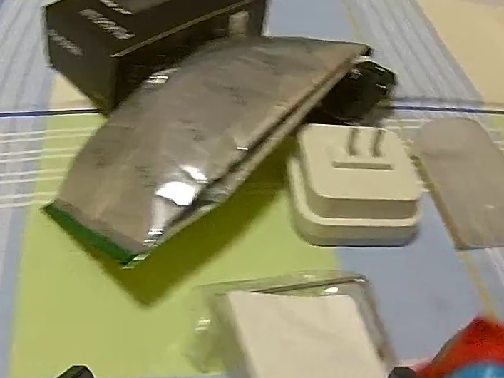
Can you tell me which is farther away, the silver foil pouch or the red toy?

silver foil pouch

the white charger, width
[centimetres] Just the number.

6.5

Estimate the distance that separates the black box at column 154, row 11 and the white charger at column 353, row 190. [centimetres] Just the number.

16.2

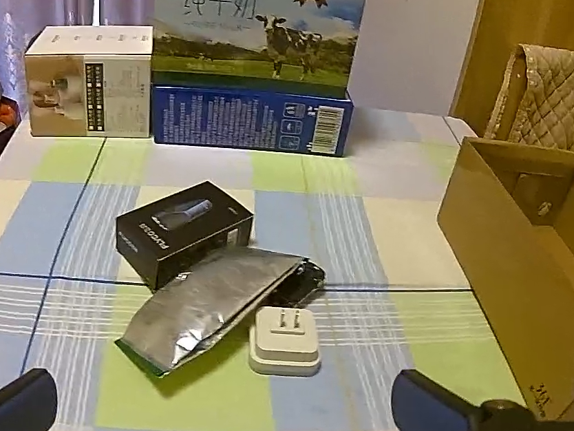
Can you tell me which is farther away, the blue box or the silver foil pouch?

blue box

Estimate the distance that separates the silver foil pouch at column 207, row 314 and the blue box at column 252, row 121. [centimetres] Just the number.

36.2

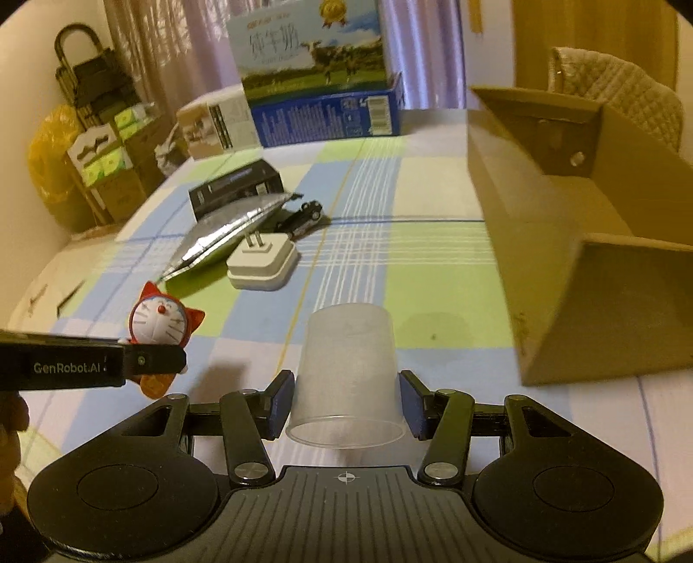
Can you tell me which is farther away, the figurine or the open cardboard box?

figurine

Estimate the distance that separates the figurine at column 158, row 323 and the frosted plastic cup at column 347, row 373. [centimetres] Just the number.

13.8

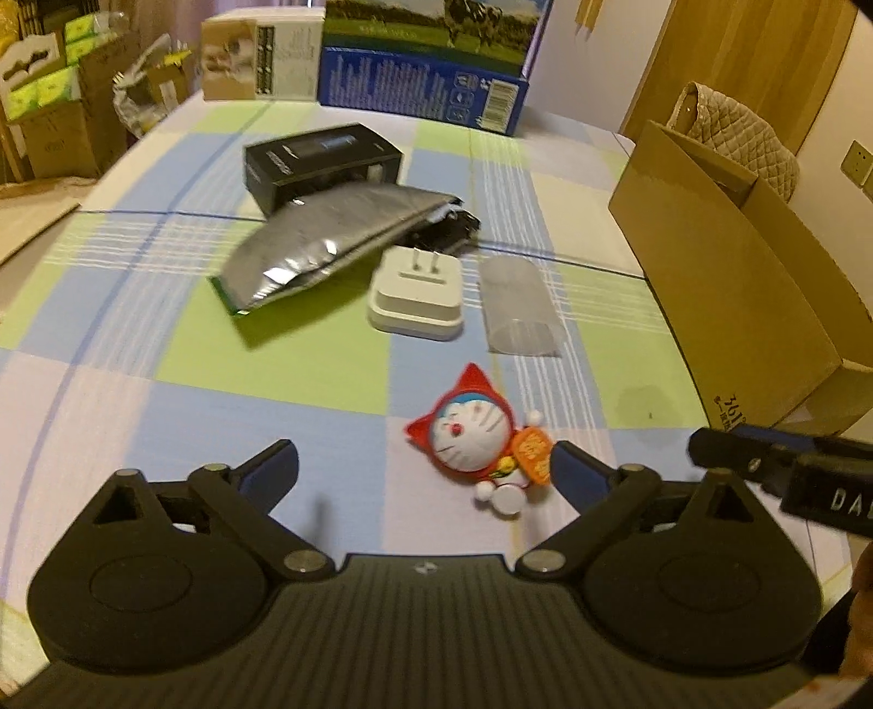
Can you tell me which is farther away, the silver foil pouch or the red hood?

silver foil pouch

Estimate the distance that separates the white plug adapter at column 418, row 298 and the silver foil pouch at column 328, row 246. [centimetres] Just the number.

6.7

